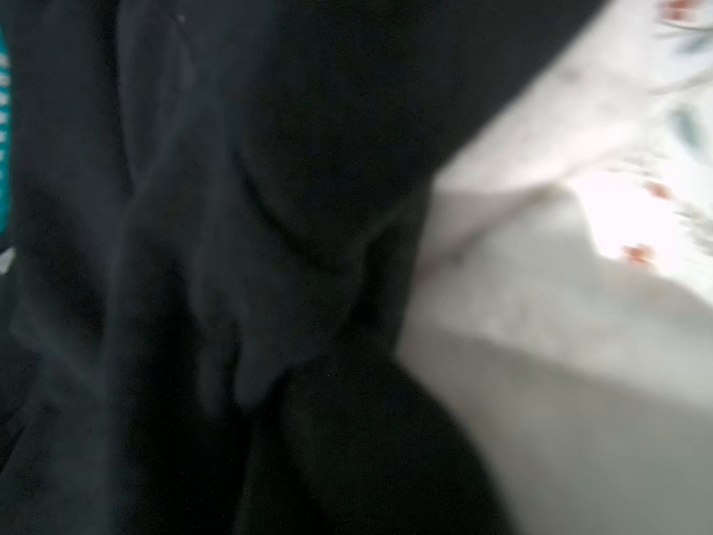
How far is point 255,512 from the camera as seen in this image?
0.06 m

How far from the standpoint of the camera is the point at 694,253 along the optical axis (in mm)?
160

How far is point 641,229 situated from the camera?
16.4cm

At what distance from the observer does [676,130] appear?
16.5 centimetres

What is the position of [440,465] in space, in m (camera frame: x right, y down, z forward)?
(0.033, 0.074, 0.120)

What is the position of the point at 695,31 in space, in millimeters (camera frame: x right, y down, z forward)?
(183, -119, 167)

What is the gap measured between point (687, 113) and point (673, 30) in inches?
1.74

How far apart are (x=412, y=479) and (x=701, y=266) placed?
181mm

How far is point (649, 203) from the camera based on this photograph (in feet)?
0.54

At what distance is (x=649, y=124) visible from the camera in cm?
16.6

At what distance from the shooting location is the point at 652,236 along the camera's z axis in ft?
0.54

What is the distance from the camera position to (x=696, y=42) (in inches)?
6.54

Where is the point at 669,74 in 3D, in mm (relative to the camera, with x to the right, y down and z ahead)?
(169, -98, 167)

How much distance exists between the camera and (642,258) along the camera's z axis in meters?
0.16
